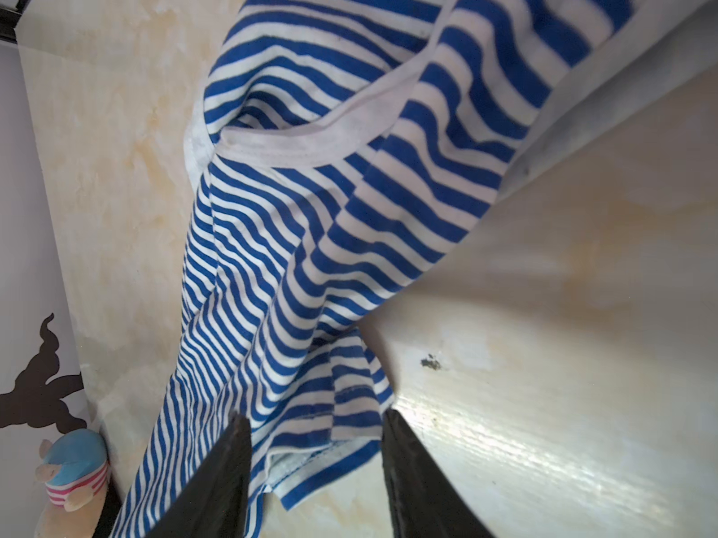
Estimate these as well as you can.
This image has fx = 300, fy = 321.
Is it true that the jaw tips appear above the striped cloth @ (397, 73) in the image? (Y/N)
N.
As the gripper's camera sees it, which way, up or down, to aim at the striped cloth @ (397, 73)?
Up.
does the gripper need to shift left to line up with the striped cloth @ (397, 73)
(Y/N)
N.
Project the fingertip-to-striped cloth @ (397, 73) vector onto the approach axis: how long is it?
5.8 cm.
